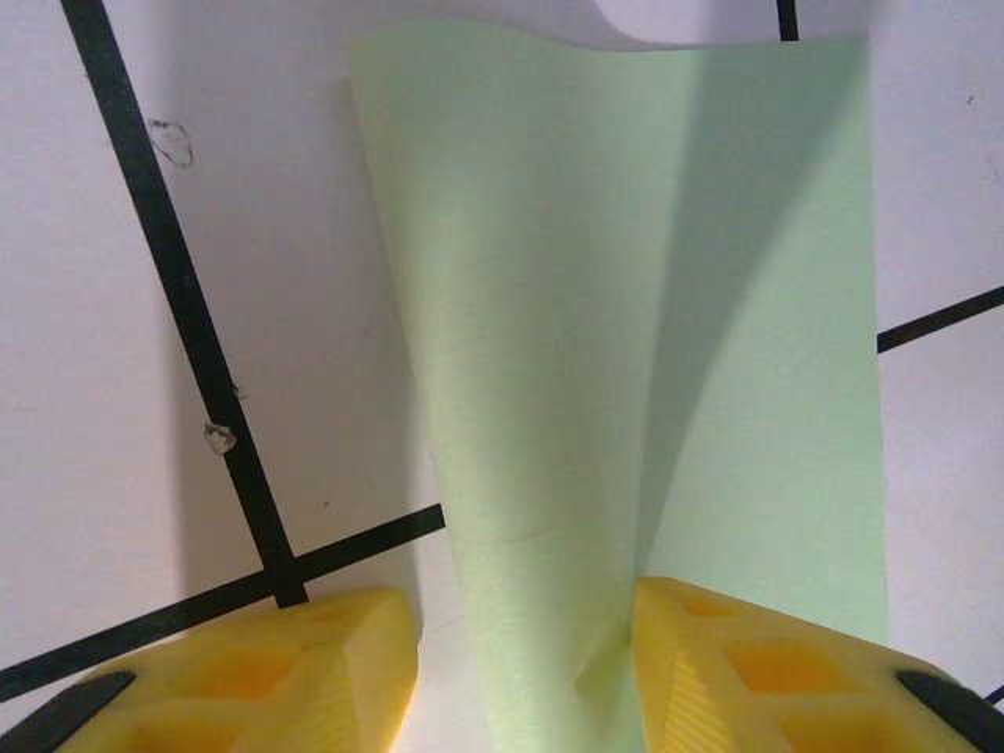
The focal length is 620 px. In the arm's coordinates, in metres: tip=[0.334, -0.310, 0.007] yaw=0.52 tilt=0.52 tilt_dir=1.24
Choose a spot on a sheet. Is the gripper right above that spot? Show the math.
Sheet: pixel (628, 283)
Spot straight below the gripper: (508, 606)
Gap right in the picture: about 0.019 m
Gap up in the picture: about 0.048 m
Picture right, in the arm's axes = (cos(yaw), sin(yaw)) = (cos(0.52), sin(0.52)) = (0.868, 0.497)
Picture up, in the arm's axes = (-sin(yaw), cos(yaw)) = (-0.497, 0.868)
Move = gap right * picture right + gap up * picture up = 0.019 * (0.868, 0.497) + 0.048 * (-0.497, 0.868) = (-0.007, 0.051) m
New position = tip + move = (0.334, -0.310) + (-0.007, 0.051) = (0.327, -0.259) m
Distance to move = sqrt((-0.007)^2 + 0.051^2) = 0.051 m
Lined up (within 0.02 m)? 0.051 >= 0.02, so no
